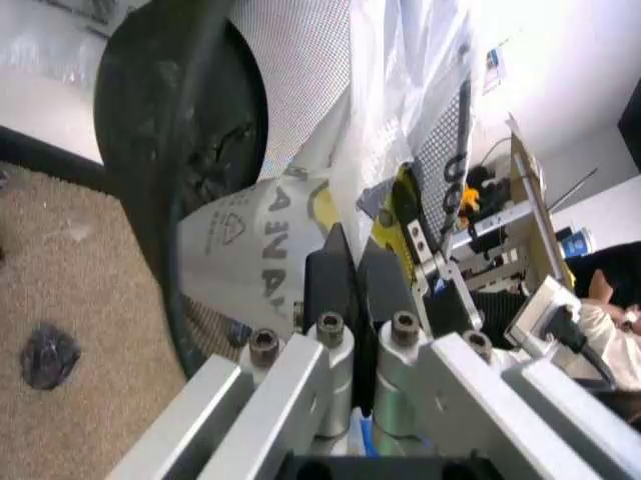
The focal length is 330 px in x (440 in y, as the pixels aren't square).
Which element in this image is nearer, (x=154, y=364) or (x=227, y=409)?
(x=227, y=409)

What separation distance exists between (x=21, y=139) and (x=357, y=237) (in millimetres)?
497

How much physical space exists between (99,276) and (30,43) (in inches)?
11.27

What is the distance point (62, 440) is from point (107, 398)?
0.203 feet

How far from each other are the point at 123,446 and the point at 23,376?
0.470ft

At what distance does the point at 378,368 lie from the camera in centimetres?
9.3

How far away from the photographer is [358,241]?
0.414 ft

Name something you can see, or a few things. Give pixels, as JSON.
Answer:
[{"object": "bin", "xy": [160, 129]}]

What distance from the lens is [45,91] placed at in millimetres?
366

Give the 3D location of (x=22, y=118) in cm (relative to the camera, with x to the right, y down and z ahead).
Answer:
(-35.9, -11.1, 39.0)

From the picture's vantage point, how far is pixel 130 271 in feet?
1.75

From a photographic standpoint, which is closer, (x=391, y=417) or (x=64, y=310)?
(x=391, y=417)

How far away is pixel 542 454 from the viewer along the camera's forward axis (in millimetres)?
54

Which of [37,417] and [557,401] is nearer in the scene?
[557,401]

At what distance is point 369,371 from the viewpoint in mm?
100

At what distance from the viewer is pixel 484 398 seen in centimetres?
6.3

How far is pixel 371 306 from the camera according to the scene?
0.10 meters

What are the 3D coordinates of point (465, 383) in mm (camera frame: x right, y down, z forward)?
(31, 22, 67)
